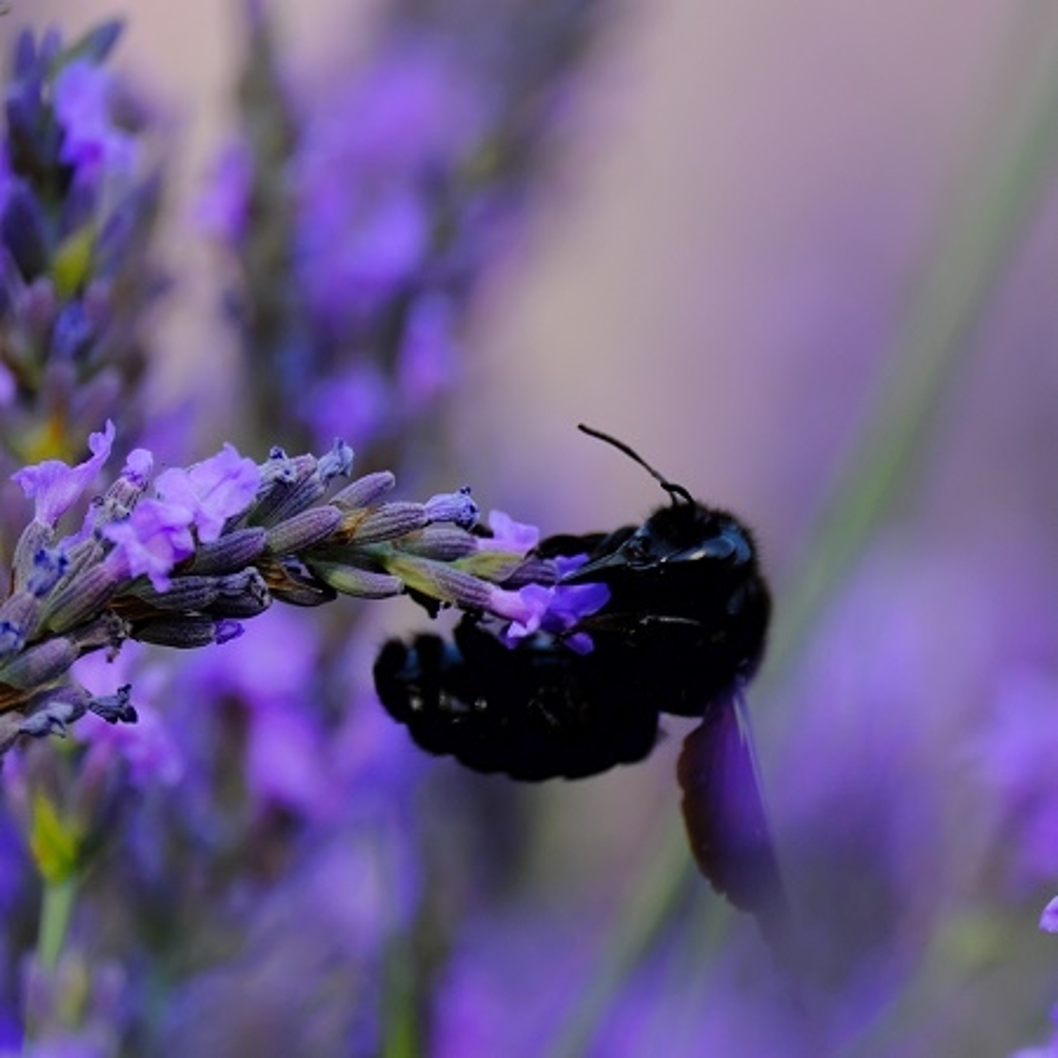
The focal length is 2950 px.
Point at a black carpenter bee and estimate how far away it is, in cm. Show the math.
Location: (619, 680)
Endpoints: (389, 643), (741, 699)
Span in the image = √((741 − 389)² + (699 − 643)²) = 356 px
True span ≈ 1.9 cm
Distance = focal length × true span / span in the image = 2950 × 1.9 / 356 = 15.7 cm
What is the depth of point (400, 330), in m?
0.20
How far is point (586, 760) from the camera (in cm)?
16.1
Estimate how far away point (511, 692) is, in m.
0.16
